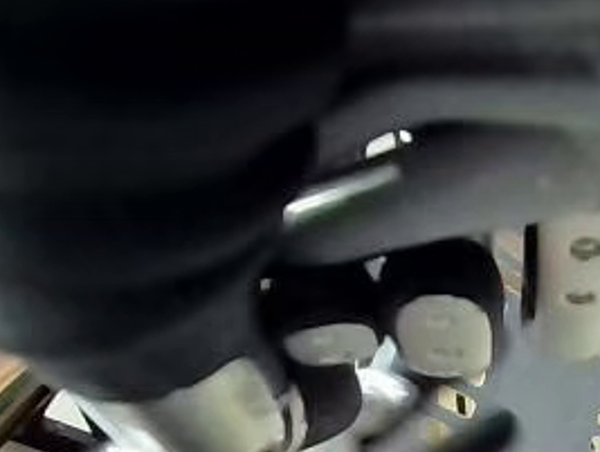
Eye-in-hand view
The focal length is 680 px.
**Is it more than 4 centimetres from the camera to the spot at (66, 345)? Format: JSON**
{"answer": true}

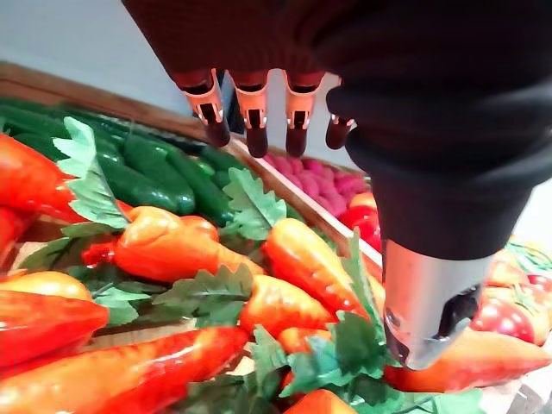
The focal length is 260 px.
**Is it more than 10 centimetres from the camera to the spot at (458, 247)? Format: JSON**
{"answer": false}

